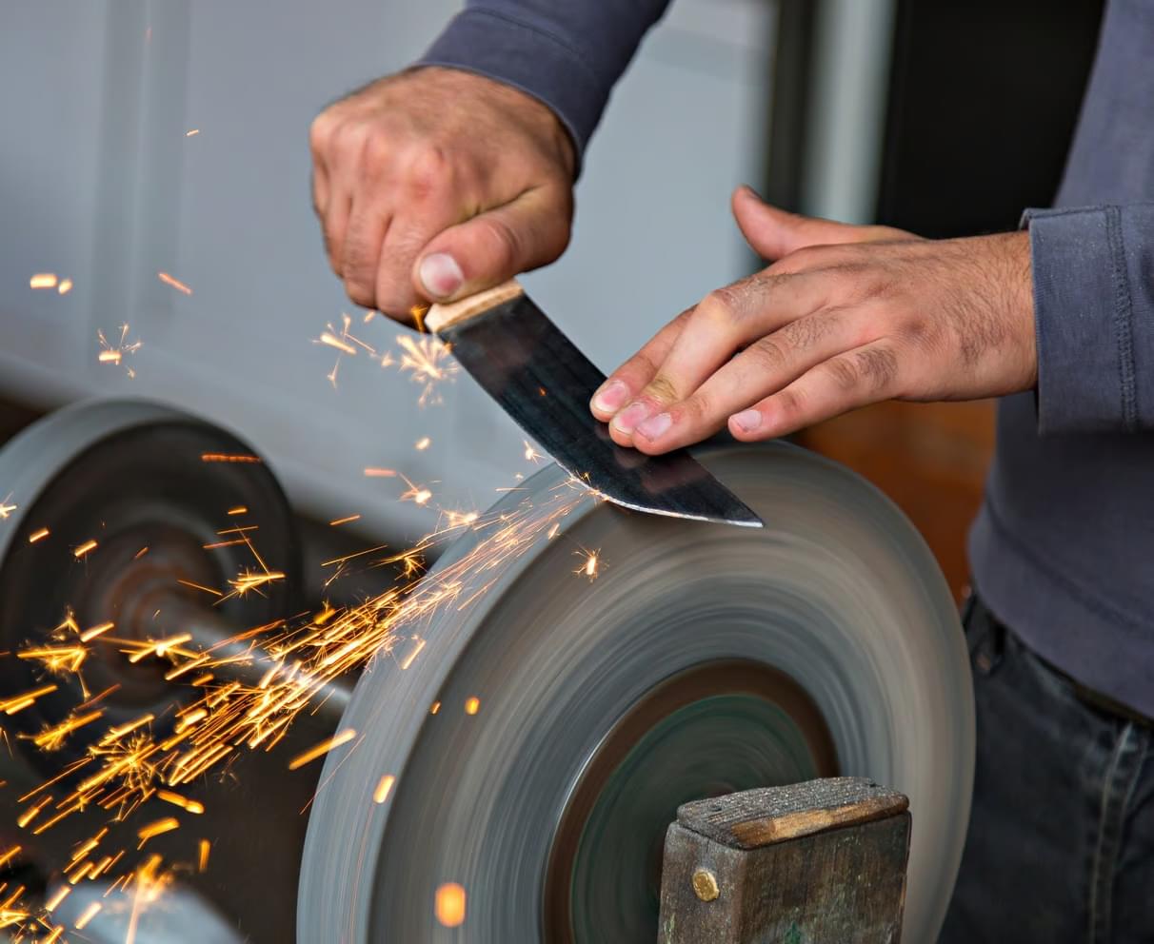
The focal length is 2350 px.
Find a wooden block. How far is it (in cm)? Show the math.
Location: (787, 867)
Edges: (663, 883), (907, 851)
Apparent size = sqrt((907 - 663)**2 + (883 - 851)**2) = 246 px
Real size ~ 8.6 cm
Depth = focal length * real size / apparent size = 2350 * 8.6 / 246 = 82.2 cm
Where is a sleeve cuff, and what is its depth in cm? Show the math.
Location: (524, 67)
Edges: (447, 26), (603, 108)
Apparent size = sqrt((603 - 447)**2 + (108 - 26)**2) = 176 px
Real size ~ 7.8 cm
Depth = focal length * real size / apparent size = 2350 * 7.8 / 176 = 104.1 cm
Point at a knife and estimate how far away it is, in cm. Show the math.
Location: (564, 406)
Edges: (434, 304), (760, 526)
Apparent size = sqrt((760 - 434)**2 + (526 - 304)**2) = 394 px
Real size ~ 14.8 cm
Depth = focal length * real size / apparent size = 2350 * 14.8 / 394 = 88.3 cm
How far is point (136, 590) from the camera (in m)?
1.147
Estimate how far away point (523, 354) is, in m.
0.910
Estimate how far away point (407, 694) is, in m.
0.805
